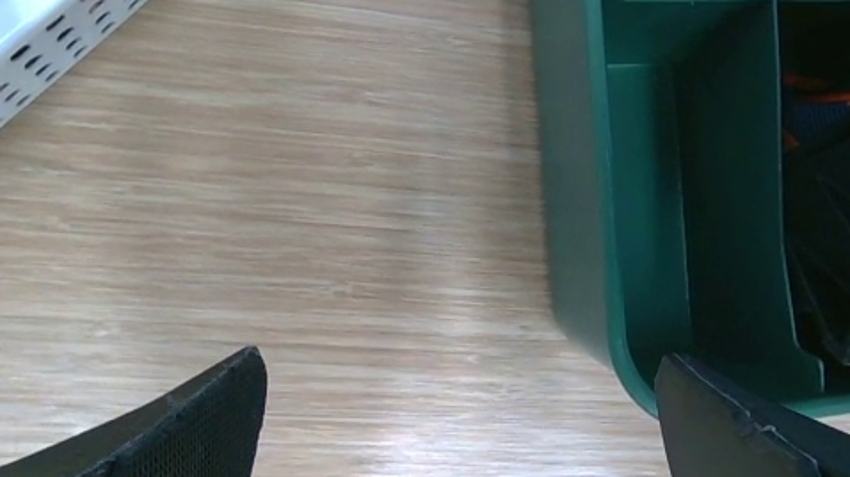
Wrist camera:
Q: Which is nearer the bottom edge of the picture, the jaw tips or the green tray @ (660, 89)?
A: The jaw tips.
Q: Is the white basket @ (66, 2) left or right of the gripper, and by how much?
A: Left by 87 mm.
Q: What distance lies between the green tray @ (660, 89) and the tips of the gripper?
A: Roughly 161 mm.
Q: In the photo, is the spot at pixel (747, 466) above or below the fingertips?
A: Below.
